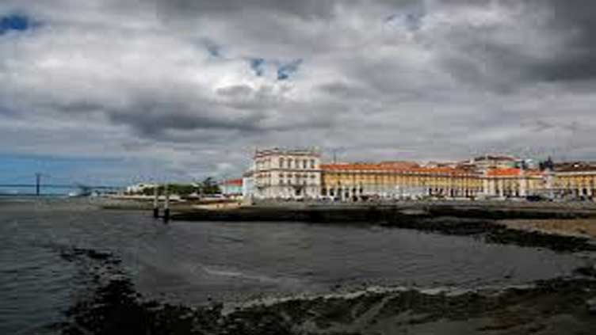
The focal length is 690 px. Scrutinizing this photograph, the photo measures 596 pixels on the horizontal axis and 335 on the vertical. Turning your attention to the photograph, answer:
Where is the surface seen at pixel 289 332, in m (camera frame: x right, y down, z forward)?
(-0.20, 4.02, 16.72)

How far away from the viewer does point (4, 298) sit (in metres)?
23.6

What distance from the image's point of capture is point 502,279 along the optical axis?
1098 inches

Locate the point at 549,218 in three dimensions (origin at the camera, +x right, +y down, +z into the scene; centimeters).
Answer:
(2695, 552, 7338)

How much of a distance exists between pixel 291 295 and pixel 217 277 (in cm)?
637

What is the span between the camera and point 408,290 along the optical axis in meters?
23.2

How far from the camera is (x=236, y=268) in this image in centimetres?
3269

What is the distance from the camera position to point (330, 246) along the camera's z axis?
45219mm

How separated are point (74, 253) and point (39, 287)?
48.5 ft

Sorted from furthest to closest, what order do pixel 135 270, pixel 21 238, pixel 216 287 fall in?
pixel 21 238 → pixel 135 270 → pixel 216 287

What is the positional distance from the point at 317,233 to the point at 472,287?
3504 centimetres

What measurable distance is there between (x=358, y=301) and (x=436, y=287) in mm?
5117

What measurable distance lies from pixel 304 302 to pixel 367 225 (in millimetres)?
54339

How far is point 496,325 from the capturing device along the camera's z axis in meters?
16.9

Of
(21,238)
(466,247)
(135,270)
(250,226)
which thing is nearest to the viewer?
(135,270)

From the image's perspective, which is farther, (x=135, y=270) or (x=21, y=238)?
(x=21, y=238)

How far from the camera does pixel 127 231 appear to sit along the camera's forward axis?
202 feet

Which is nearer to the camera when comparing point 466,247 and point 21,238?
point 466,247

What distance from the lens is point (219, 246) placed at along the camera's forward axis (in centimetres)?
4556

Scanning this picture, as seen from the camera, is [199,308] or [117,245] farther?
[117,245]

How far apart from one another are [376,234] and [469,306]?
39725 millimetres

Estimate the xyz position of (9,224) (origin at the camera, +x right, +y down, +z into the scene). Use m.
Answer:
(-31.73, 6.28, 75.44)

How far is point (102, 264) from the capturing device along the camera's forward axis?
33.9 meters
